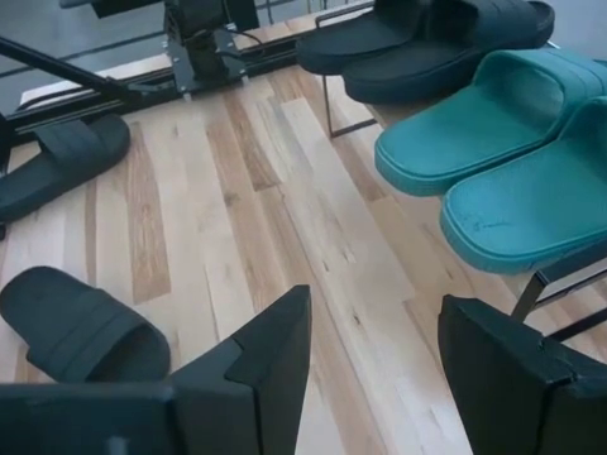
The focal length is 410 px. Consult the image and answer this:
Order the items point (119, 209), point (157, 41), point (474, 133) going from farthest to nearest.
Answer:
point (157, 41), point (119, 209), point (474, 133)

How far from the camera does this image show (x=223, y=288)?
1.623 feet

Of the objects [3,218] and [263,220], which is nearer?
[263,220]

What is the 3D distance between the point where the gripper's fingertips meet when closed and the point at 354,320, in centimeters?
34.6

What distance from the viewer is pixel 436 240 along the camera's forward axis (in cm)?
48.8

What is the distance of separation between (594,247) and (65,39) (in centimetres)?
350.9

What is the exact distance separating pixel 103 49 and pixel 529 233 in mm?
3083

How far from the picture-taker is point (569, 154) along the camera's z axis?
30.9 centimetres

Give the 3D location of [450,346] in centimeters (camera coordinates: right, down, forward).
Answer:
(3.4, 2.8, 9.2)

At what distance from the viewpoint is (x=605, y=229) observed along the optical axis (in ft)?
0.862

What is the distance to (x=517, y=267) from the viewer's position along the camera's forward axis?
268mm

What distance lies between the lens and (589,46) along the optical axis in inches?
82.40

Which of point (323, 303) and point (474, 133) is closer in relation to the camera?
point (474, 133)

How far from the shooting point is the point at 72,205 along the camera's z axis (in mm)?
626

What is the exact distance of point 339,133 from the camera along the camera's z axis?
63.7cm

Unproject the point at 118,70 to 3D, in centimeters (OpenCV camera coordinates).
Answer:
(-37.0, -31.6, 85.2)

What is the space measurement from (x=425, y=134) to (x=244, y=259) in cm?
27.2

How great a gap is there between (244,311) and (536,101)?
0.363 meters

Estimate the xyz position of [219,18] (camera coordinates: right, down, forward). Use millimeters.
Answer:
(-137, -345, 687)

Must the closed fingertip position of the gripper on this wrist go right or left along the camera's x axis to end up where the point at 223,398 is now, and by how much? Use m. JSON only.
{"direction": "left", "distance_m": 0.028}

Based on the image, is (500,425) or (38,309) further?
(38,309)

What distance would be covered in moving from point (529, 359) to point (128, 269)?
1.765 feet

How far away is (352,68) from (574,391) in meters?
0.422

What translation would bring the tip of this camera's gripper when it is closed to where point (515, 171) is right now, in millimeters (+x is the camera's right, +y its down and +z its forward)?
(145, -62, 198)

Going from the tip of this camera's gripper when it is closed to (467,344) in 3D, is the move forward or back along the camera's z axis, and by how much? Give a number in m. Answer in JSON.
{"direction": "back", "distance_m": 0.025}

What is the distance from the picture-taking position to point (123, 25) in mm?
2953

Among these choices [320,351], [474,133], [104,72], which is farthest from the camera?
[104,72]
